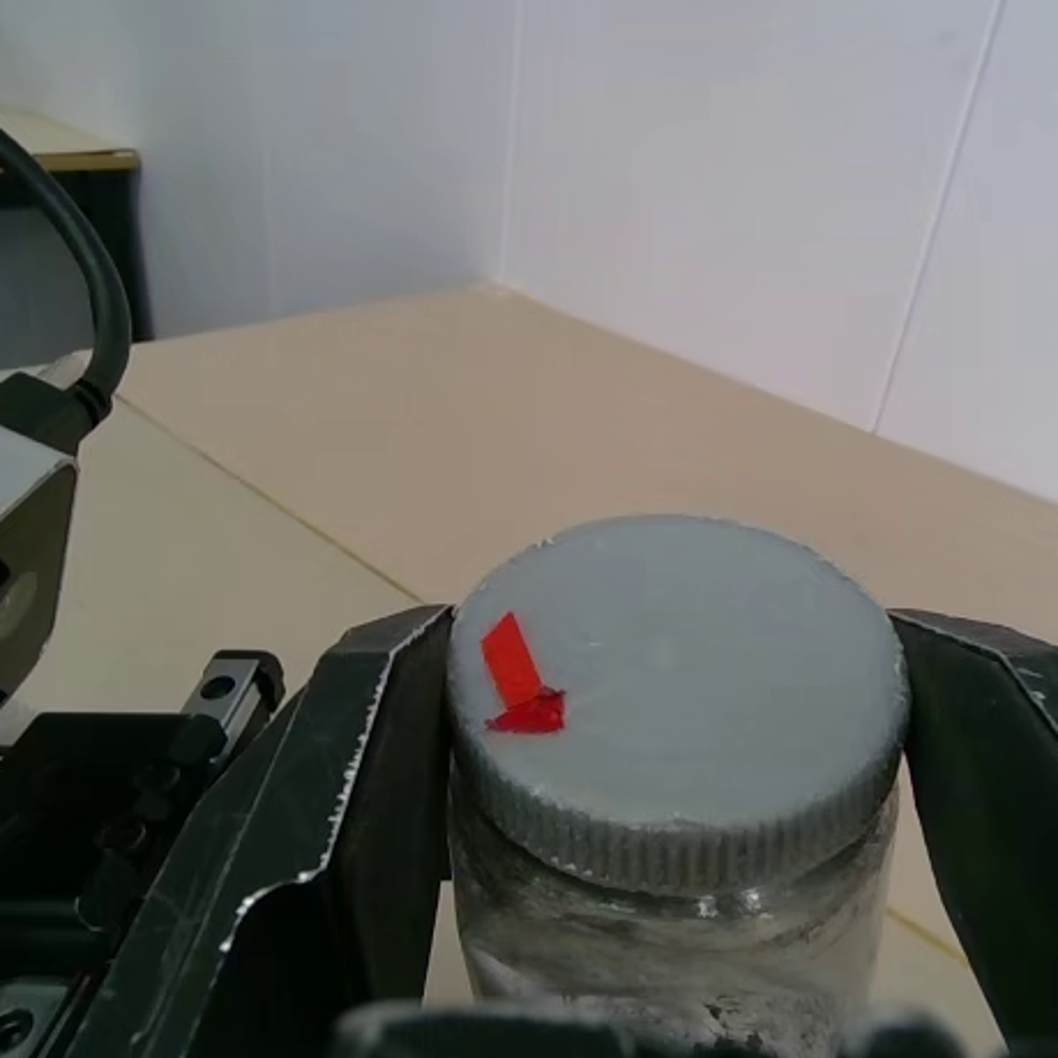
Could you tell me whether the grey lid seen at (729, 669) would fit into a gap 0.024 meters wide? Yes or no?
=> no
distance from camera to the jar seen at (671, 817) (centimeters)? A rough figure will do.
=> 7
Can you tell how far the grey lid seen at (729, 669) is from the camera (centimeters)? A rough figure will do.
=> 9
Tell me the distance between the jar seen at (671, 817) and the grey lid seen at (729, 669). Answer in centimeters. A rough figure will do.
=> 2
